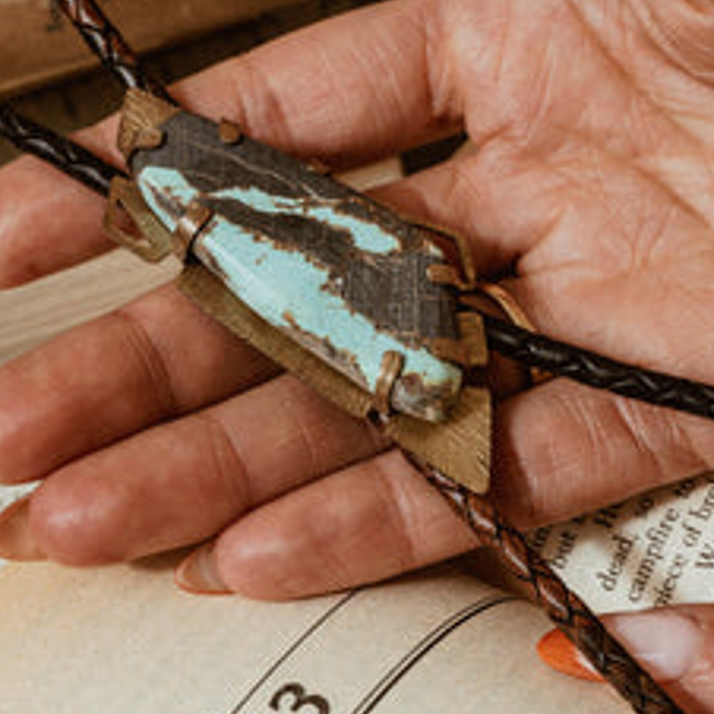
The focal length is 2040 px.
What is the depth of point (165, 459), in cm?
25.2
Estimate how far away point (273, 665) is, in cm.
24.4
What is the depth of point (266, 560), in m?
0.246
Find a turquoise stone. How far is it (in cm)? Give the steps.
Location: (311, 260)
Endpoints: (156, 143), (462, 377)
Span in pixels = sqrt((462 - 156)^2 + (377 - 143)^2) = 385 px
Physical span ≈ 4.6 cm
Distance = focal length * physical span / span in pixels = 2040 * 4.6 / 385 = 24.4 cm
